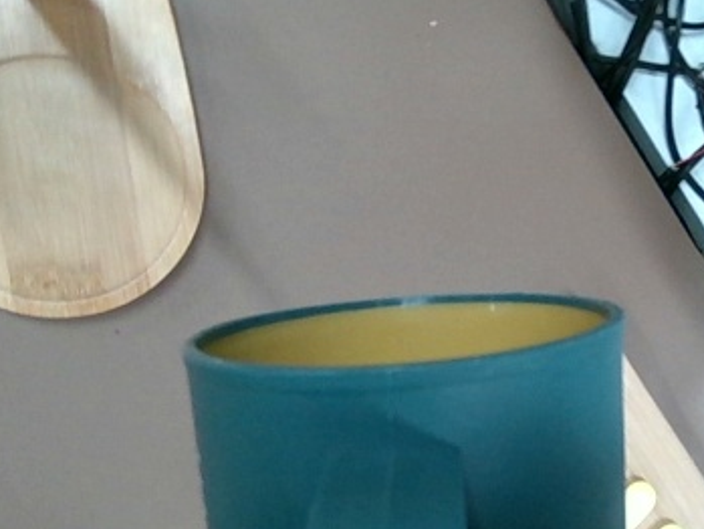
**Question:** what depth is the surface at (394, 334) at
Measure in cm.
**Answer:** 16.7

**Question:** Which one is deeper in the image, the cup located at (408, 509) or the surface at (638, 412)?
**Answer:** surface at (638, 412)

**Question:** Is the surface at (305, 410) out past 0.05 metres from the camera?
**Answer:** yes

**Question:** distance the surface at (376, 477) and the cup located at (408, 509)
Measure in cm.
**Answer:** 0.7

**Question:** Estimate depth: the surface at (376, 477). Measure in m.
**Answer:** 0.101

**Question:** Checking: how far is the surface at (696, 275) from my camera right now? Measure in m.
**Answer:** 0.473

